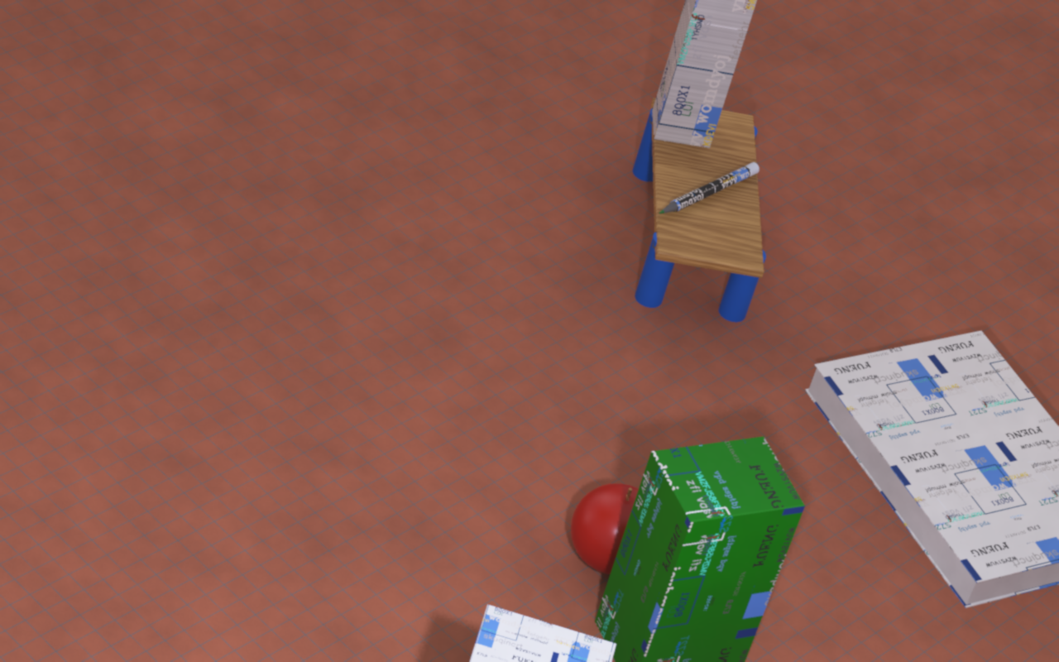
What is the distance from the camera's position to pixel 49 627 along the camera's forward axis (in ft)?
6.33

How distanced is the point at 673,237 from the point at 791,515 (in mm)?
392

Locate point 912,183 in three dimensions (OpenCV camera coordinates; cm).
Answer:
(31.5, -12.2, 247.8)

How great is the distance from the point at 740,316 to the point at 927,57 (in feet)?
1.43

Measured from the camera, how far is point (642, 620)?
196.4 cm

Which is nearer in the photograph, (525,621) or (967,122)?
(525,621)

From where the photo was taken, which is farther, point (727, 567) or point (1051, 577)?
point (1051, 577)

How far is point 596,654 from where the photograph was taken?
1.83 metres

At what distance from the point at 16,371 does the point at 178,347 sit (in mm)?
120

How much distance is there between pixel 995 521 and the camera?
215.2cm

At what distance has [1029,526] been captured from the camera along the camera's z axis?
2.16 m

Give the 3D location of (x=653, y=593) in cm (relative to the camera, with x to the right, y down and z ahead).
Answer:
(8.0, 17.0, 194.6)

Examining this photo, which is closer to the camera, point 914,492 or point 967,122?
point 914,492

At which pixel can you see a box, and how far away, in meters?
(700,554), 1.913 meters

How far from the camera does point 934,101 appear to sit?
2572 mm

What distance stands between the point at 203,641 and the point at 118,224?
410 mm

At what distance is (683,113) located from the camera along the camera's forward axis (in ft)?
7.64

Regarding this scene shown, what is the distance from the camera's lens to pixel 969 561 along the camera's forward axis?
2.12 metres
